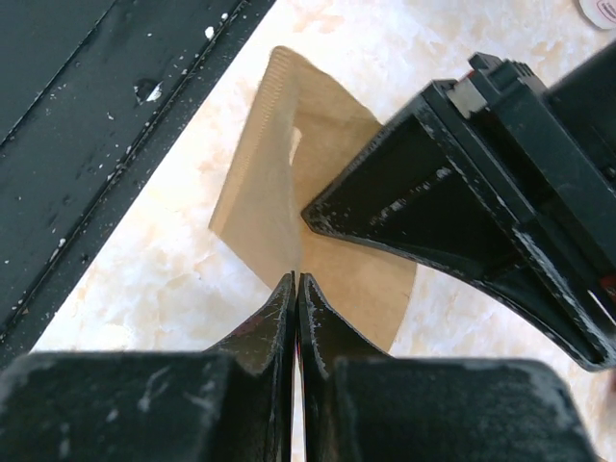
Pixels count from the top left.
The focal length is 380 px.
Query: Need depth of the point at (44, 139) from the camera.
Result: 9.7 in.
Query: Estimate the distance between the camera and the point at (12, 345).
Result: 9.7 in.
Query: For the log: distance between the point at (372, 172) and the point at (395, 226)?
Result: 1.0 in.
Query: Camera distance of the point at (372, 172)?
Result: 5.9 in.
Query: Measured from the camera, is the point at (253, 284) farther than the point at (395, 226)?
Result: Yes.
Query: Please identify which of the point at (375, 59) and the point at (132, 321) is nearest the camera.
Result: The point at (132, 321).
